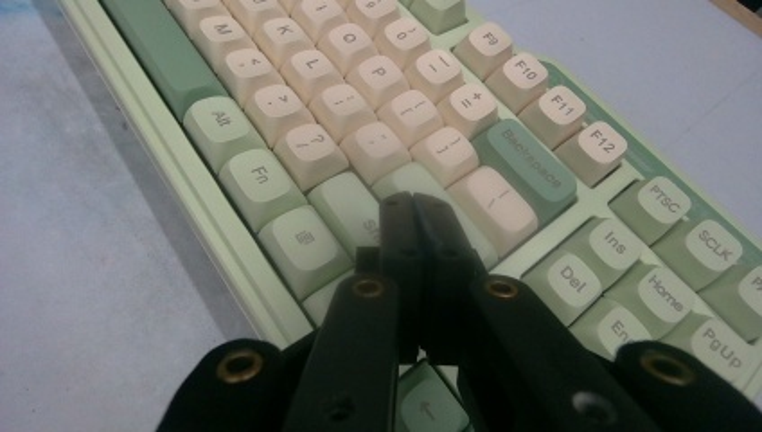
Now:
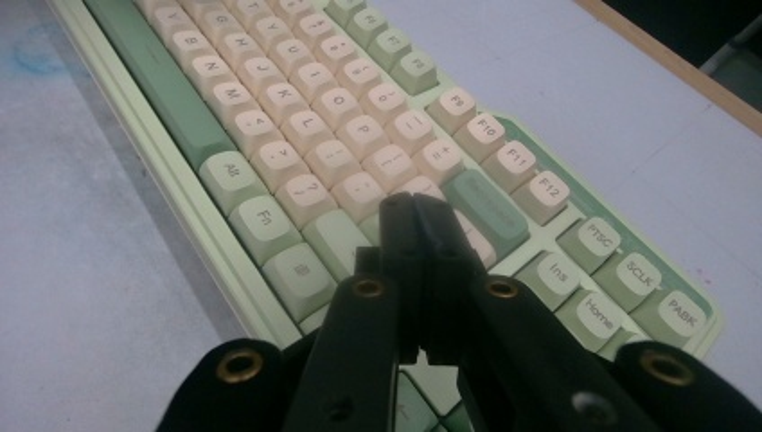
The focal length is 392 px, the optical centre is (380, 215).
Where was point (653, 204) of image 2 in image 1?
[711, 166]
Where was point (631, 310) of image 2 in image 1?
[701, 289]
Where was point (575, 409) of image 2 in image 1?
on the gripper
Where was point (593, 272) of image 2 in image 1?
[654, 243]
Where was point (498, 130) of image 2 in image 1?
[540, 73]
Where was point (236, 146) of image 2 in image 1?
[226, 90]
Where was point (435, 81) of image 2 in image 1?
[463, 18]
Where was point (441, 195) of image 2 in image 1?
[471, 151]
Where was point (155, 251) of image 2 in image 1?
[137, 215]
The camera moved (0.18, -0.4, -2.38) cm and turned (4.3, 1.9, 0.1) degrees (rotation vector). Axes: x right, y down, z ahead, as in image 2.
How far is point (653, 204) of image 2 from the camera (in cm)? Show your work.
In image 1: (711, 166)
Lens distortion: small
Without the rotation = (711, 166) rotated by (-4.3, -1.9, -0.1) degrees = (687, 196)
Shift in x = 687 - 653 = 34 px
Pixels from centre = 687 - 380 = 307 px
Depth = (focal length × move right - pixels from centre × move ahead) / shift = (392 × 0.18 - 307 × (-2.38)) / 34 = (70.56 - (-730.66)) / 34 = 801.22 / 34 = 23.6 cm
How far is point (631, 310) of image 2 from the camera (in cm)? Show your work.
In image 1: (701, 289)
Lens distortion: small
Without the rotation = (701, 289) rotated by (-4.3, -1.9, -0.1) degrees = (685, 317)
Shift in x = 685 - 631 = 54 px
Pixels from centre = 685 - 380 = 305 px
Depth = (focal length × move right - pixels from centre × move ahead) / shift = (392 × 0.18 - 305 × (-2.38)) / 54 = (70.56 - (-725.9)) / 54 = 796.46 / 54 = 14.7 cm
